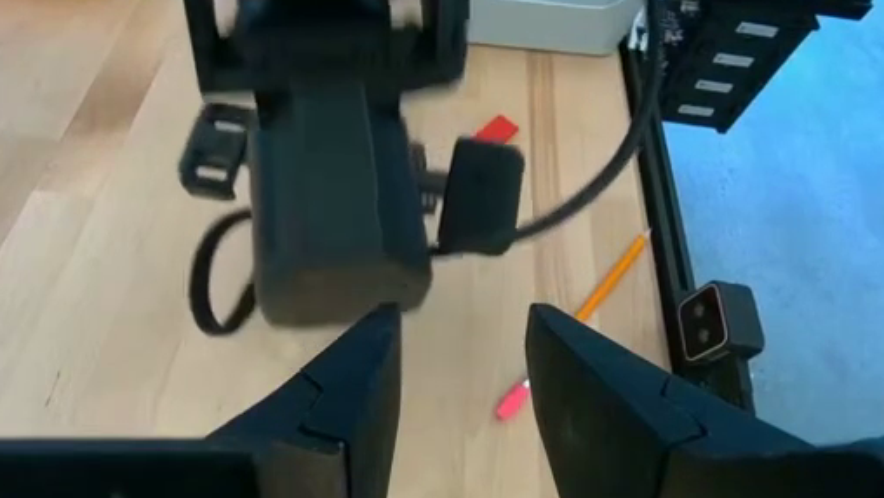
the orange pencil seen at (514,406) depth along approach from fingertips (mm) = 205
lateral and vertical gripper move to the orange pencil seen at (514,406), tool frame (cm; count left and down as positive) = -5.4, 16.7
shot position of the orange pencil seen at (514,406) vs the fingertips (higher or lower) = lower
